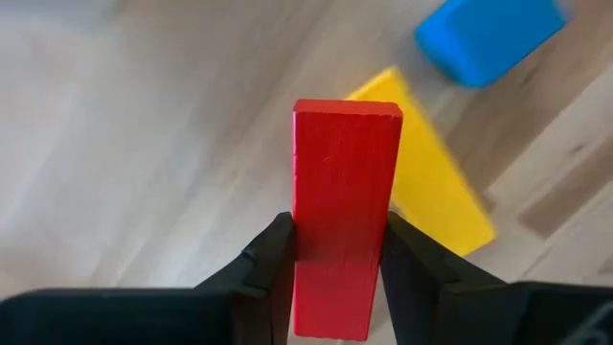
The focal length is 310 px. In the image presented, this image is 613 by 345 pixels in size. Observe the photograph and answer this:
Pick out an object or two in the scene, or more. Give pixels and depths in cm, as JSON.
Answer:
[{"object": "blue block", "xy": [488, 34], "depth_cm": 10.7}, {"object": "yellow block", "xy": [436, 187], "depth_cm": 13.6}, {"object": "red block", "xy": [342, 211], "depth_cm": 9.1}]

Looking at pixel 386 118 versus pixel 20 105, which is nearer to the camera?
pixel 386 118

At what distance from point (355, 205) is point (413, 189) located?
56mm

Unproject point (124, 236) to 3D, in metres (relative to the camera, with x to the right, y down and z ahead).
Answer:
(-0.097, 0.032, 0.161)

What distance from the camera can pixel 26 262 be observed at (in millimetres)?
165

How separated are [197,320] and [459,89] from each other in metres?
0.144

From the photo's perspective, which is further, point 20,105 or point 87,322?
point 20,105

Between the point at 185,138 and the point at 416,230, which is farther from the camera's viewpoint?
the point at 185,138

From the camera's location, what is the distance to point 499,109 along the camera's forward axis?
0.143m

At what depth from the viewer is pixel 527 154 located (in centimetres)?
14.9

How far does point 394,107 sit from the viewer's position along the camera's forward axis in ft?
0.278

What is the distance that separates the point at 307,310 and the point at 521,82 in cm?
13.6

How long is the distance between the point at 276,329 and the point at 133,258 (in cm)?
12.9

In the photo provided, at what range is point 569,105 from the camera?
143 millimetres

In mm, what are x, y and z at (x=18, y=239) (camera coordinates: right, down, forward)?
(-152, 34, 161)

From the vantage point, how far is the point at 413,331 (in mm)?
76

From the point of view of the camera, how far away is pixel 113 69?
138 millimetres

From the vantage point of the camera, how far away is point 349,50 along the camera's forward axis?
136 millimetres
